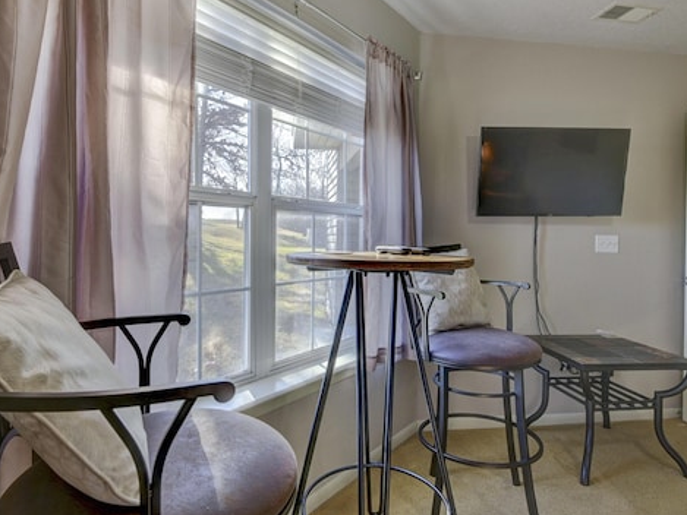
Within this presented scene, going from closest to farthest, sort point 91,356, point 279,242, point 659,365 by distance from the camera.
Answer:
point 91,356
point 279,242
point 659,365

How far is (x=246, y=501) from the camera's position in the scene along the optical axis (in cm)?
80

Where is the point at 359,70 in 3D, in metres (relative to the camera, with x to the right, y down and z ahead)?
(0.08, -0.93, 2.24)

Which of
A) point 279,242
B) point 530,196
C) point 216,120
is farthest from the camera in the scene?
point 530,196

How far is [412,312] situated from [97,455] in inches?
39.4

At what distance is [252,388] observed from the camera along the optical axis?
1773 mm

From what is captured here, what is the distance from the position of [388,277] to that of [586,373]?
1108mm

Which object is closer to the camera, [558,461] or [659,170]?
[558,461]

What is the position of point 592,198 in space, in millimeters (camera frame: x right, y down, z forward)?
(1535, -369, 2808)

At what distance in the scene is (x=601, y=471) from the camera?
2.39 meters

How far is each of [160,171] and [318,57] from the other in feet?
3.63

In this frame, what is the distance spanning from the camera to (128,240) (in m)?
1.15

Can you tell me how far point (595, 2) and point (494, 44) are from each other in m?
0.62

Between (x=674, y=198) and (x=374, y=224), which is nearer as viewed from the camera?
(x=374, y=224)

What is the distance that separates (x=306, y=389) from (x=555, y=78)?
8.16 feet

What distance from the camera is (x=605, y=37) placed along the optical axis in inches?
109

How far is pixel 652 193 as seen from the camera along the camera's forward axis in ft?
9.89

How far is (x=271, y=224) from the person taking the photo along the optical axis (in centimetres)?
188

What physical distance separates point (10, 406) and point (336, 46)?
75.0 inches

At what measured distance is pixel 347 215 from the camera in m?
2.34

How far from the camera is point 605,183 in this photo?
9.20 ft

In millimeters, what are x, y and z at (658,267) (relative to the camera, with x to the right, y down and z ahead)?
(2095, 60, 3046)
